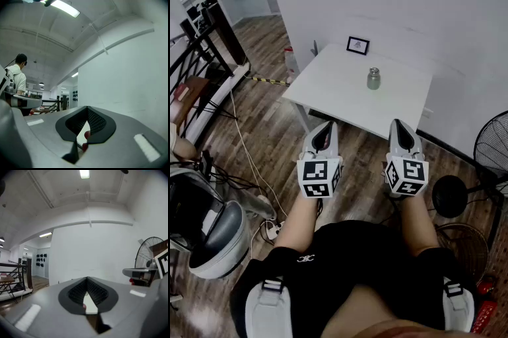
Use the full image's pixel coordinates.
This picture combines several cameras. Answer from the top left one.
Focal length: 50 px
> 1 foot — is the point at (111,65) closer than that to the camera?
no
> Is the point at (78,63) more than 7 feet from where the picture was taken?
no
> Depth of the point at (88,63) from the viewer?
approximately 4.0 feet
> Which of the point at (76,79) or the point at (50,45) is the shorter distance from the camera?
the point at (50,45)
> What's the distance to the point at (95,66) from the camera position?
approximately 3.4 feet
